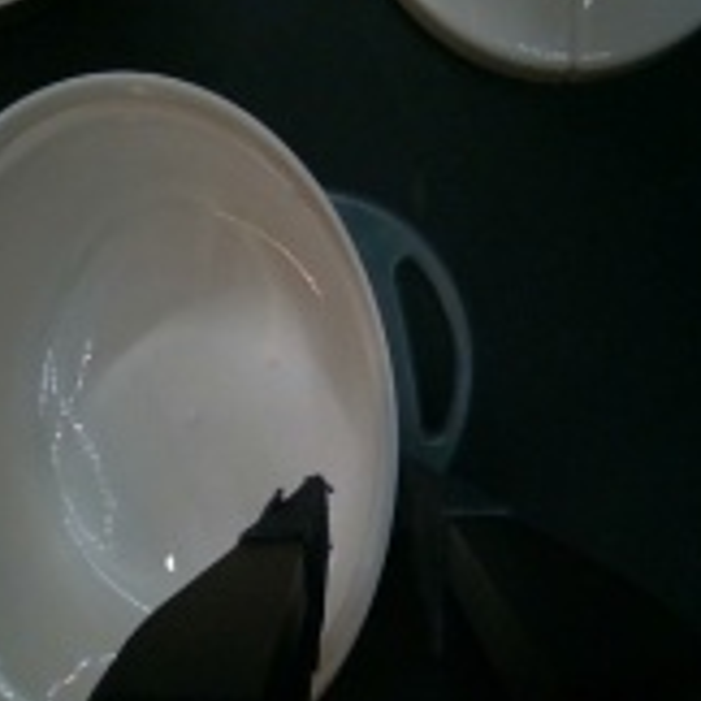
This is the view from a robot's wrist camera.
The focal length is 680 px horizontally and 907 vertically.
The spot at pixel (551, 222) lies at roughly 17.8 cm from the camera.
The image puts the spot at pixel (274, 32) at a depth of 18.4 cm.
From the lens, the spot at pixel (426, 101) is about 18.2 cm away.
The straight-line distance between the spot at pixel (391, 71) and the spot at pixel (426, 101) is 1.1 cm.
